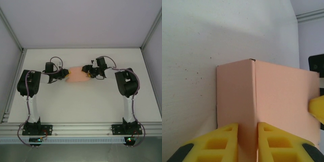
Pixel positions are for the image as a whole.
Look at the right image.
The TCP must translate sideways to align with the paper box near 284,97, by 3 cm to the right.
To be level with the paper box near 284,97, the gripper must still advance 3 cm.
